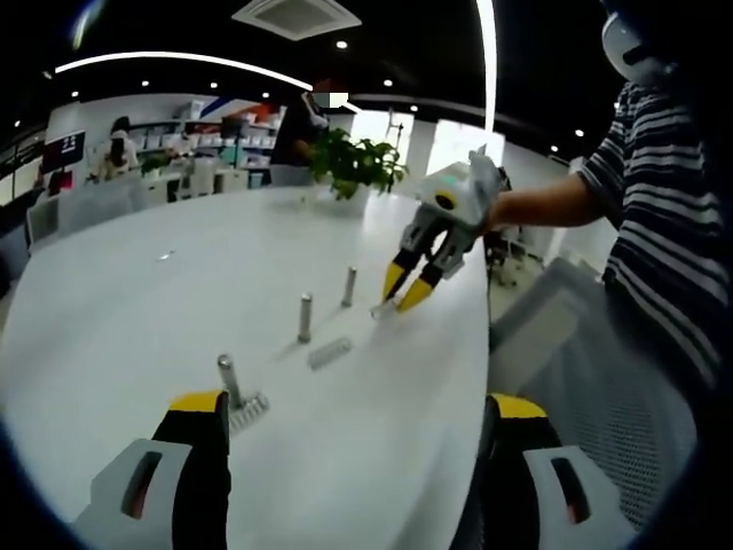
**Estimate the real-world distance between point x=376, y=120 and point x=433, y=123.**
127.1 cm

**is the camera less than 800 cm away from point x=376, y=120
Write 1 for yes and 0 for no.**
1

**What distance separates point x=464, y=226 from the camera?**
25.9 cm

**What depth does the camera see point x=209, y=277 at?**
34.0 cm

**Which one is less deep in the scene, point x=425, y=415 or point x=433, y=123?**
point x=425, y=415

**How far into the scene is point x=365, y=175, counting from the camera?**
80.1 cm

